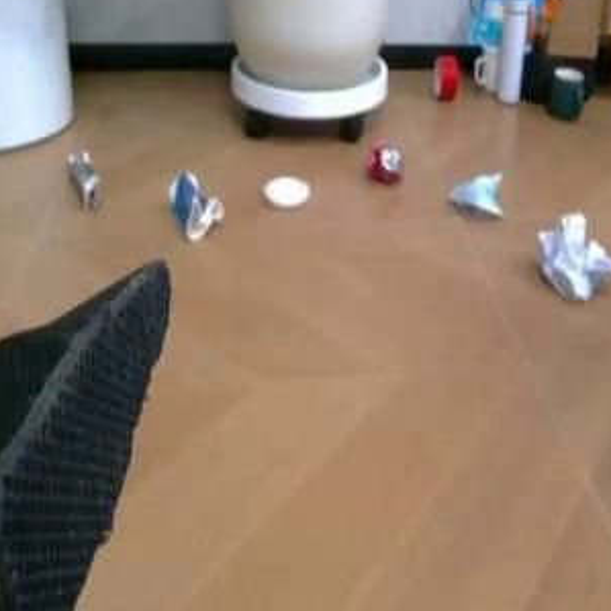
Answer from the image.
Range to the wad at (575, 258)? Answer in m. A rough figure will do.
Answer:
roughly 1.11 metres
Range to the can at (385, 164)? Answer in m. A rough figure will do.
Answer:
roughly 1.37 metres
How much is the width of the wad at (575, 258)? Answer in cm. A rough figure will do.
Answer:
roughly 11 centimetres
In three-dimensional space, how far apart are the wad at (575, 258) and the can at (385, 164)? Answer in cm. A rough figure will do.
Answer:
roughly 44 centimetres
